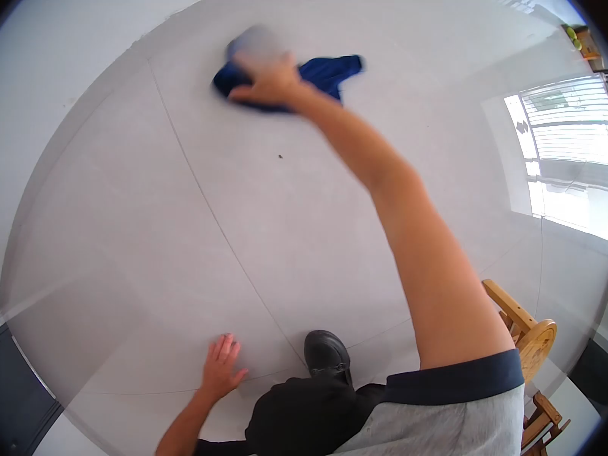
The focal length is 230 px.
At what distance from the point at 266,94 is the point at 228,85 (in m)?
0.09

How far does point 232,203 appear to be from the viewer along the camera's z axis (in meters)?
0.40

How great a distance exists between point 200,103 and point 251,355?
52.9 cm

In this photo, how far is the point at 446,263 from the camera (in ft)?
0.51

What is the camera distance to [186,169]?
384 mm

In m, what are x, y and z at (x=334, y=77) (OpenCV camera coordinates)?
(0.055, -0.257, 0.337)

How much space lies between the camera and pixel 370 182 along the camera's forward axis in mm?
248

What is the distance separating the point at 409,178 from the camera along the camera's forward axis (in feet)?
0.66

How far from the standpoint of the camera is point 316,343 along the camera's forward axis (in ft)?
1.38

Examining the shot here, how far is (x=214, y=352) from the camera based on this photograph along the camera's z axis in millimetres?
418

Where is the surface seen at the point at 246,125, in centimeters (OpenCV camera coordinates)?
(-9.9, -18.0, 37.0)

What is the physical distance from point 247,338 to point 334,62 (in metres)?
0.57

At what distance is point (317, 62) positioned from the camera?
33.2 cm

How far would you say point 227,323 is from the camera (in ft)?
1.47

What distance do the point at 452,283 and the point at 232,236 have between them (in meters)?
0.36

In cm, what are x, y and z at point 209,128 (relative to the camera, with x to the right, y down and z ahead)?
(-16.8, -18.1, 36.9)

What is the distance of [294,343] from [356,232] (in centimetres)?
26.6
